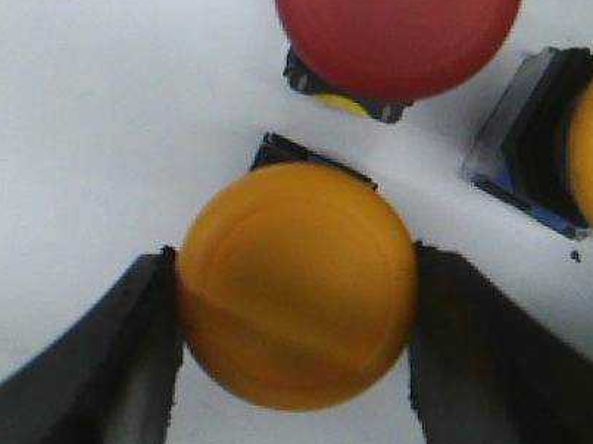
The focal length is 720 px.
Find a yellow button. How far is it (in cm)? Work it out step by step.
Pixel: (296, 263)
Endpoints: (297, 163), (297, 409)
Size in the image = 409 − 163 = 246 px
Physical size ≈ 3.8 cm
Distance = focal length × physical size / size in the image = 720 × 3.8 / 246 = 11.1 cm
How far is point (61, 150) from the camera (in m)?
0.188
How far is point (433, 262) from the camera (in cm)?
11.6
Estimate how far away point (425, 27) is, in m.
0.110
